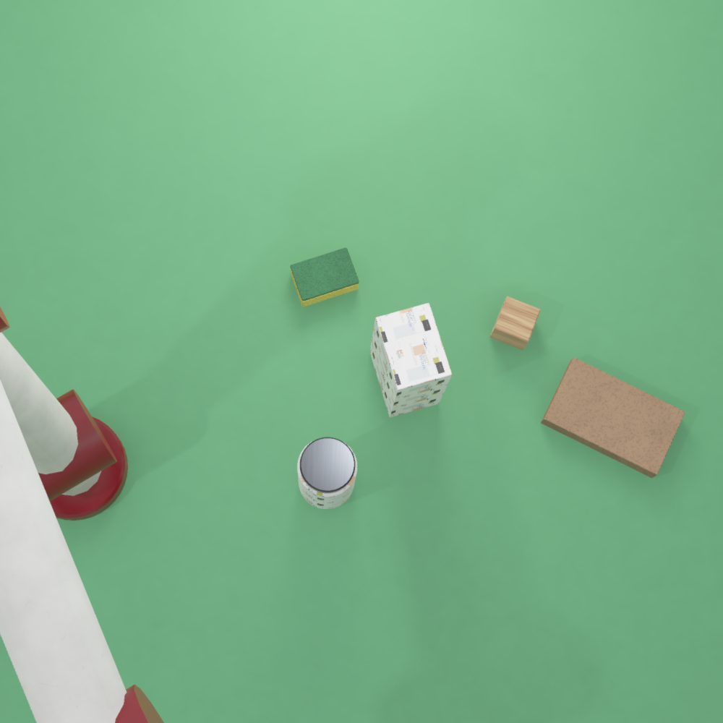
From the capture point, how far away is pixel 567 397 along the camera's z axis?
69.40 inches

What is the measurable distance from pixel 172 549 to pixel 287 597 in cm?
16.9

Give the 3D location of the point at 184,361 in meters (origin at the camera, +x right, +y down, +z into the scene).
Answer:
(-0.250, 0.001, 1.786)

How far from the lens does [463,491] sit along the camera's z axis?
69.13 inches

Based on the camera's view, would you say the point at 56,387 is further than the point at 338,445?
Yes

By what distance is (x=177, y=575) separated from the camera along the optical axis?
1.714 metres

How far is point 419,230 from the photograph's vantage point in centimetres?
184.6

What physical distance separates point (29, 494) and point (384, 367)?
2.134 ft

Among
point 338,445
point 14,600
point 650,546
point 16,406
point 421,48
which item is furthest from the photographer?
point 421,48

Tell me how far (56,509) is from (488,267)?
69.4 cm

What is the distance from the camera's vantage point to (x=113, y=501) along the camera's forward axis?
1.724 meters

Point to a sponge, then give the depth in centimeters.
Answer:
[324,277], 178.8 centimeters

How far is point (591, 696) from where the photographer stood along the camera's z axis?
169.6cm

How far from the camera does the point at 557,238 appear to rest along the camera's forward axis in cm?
185.1

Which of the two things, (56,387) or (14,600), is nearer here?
(14,600)

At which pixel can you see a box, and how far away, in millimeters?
(613,417), 1758 millimeters

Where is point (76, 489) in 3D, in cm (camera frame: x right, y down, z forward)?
(-37.5, 16.8, 166.6)

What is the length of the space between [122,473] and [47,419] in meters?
0.305

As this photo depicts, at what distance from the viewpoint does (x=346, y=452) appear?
161.1 cm
